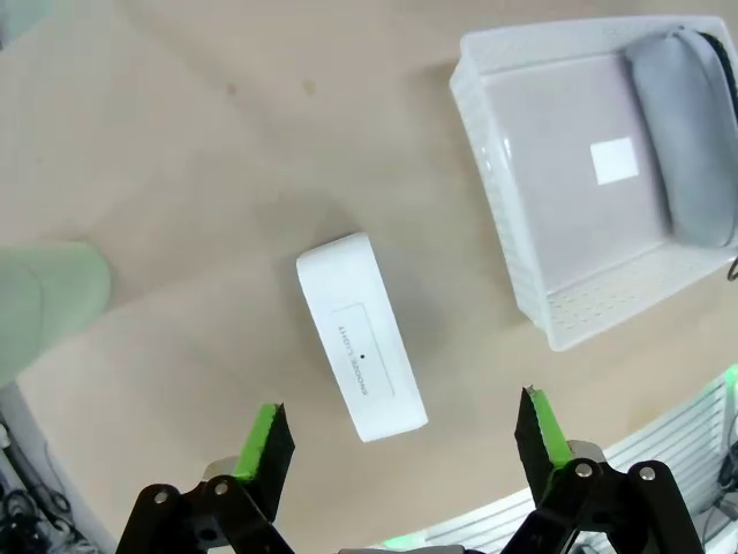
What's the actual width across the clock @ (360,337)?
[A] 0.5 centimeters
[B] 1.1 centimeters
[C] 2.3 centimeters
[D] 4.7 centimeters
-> D
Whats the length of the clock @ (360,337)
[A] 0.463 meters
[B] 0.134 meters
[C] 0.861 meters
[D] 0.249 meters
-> B
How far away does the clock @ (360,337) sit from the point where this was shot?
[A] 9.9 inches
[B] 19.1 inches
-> A
